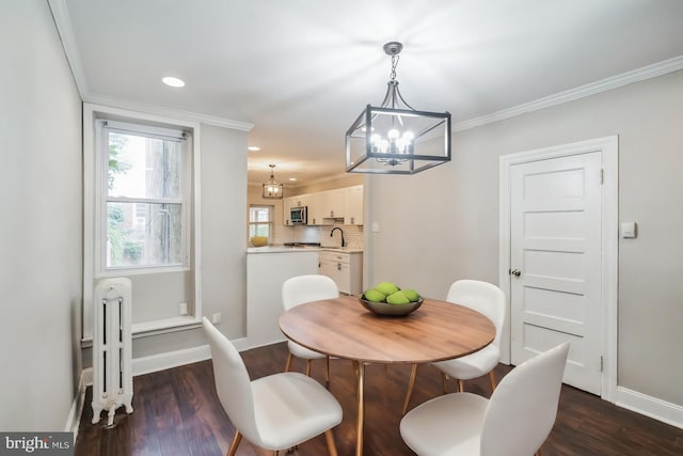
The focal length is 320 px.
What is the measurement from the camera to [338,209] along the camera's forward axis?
245 inches

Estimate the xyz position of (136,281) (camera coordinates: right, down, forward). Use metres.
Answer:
(-1.89, 0.49, 2.97)

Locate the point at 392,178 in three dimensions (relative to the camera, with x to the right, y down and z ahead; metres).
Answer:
(0.65, -0.63, 4.16)

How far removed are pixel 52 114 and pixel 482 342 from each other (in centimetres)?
242

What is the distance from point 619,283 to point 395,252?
2.22 meters

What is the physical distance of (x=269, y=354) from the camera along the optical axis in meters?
3.30

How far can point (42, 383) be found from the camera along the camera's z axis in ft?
4.74

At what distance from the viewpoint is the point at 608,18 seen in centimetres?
167

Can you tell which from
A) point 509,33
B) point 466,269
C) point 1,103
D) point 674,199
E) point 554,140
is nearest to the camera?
point 1,103

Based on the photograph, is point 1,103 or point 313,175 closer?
point 1,103

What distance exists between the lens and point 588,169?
98.6 inches

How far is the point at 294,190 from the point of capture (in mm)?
8727

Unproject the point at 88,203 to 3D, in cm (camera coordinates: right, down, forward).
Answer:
(-205, -20, 262)

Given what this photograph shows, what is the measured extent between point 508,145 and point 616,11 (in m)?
1.44

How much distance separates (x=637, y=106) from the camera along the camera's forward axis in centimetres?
227

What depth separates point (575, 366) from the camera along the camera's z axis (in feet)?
8.51

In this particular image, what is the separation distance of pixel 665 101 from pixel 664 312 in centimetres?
141

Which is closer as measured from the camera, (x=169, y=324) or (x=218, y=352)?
(x=218, y=352)

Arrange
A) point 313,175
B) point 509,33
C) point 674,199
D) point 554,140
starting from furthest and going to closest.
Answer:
point 313,175
point 554,140
point 674,199
point 509,33

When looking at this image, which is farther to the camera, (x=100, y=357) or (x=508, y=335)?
(x=508, y=335)

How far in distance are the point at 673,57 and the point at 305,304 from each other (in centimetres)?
284

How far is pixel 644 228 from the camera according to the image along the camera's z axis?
2.24 m

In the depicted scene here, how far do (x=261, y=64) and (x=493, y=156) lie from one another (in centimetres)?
225
